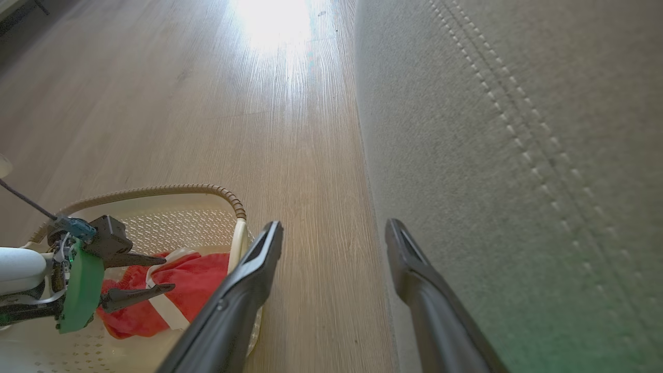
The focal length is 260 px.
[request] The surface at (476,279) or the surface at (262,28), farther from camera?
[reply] The surface at (262,28).
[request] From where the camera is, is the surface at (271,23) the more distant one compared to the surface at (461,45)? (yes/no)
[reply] Yes.
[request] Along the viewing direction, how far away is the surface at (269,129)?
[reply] 0.588m.
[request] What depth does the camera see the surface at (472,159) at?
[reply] 0.119m.
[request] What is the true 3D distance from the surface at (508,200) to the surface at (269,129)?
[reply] 0.549m.
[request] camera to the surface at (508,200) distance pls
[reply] 0.100m.
